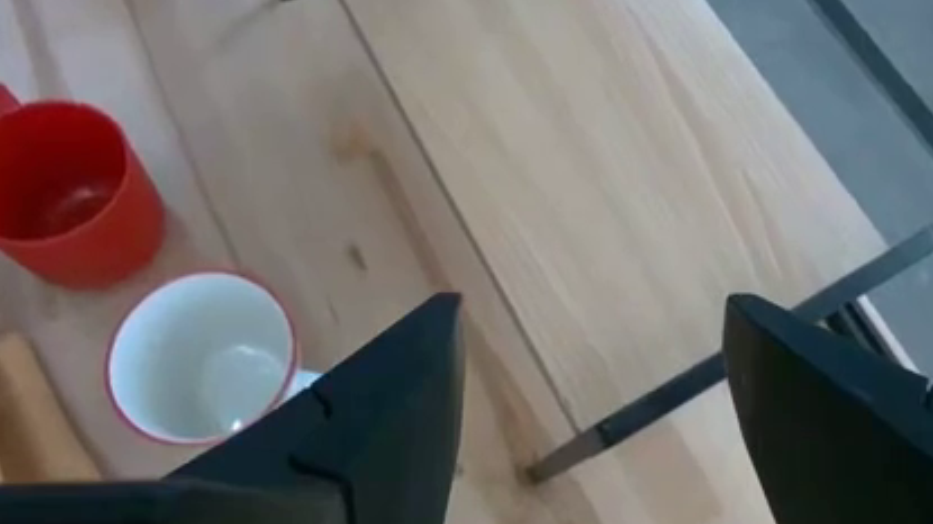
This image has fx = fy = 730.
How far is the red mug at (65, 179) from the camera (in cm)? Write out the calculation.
Physical span ≈ 9.3 cm
Edge pixels: (27, 269), (96, 110)
Apparent span = √((96 − 27)² + (269 − 110)²) = 173 px
Depth = focal length × physical span / apparent span = 730 × 9.3 / 173 = 39.2 cm
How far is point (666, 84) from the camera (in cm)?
40.2
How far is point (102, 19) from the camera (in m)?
0.509
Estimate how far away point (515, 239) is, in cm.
34.8
